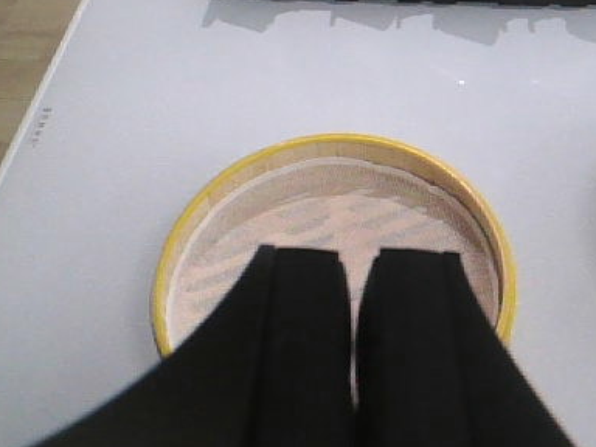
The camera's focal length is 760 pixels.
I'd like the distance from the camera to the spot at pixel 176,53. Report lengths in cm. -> about 69.6 cm
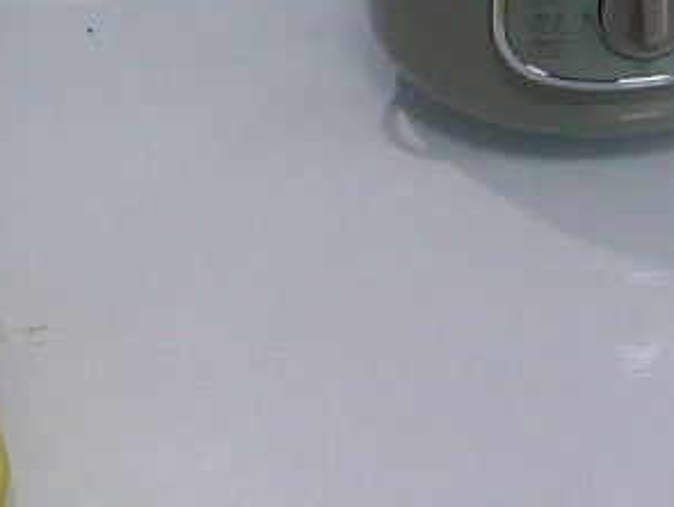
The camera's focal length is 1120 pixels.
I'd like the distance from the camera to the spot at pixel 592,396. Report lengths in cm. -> about 41.2 cm
